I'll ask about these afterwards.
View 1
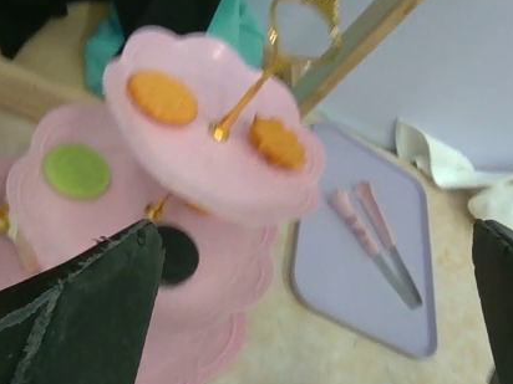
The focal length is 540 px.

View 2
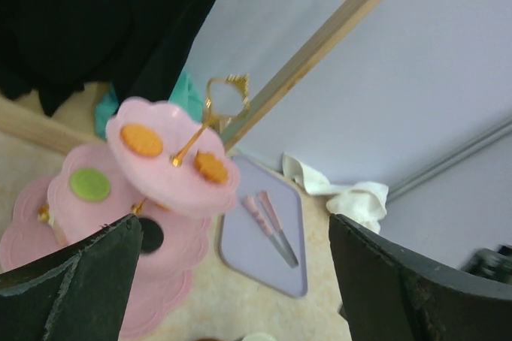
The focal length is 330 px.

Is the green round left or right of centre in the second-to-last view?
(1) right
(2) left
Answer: 2
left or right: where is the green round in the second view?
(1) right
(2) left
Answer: 2
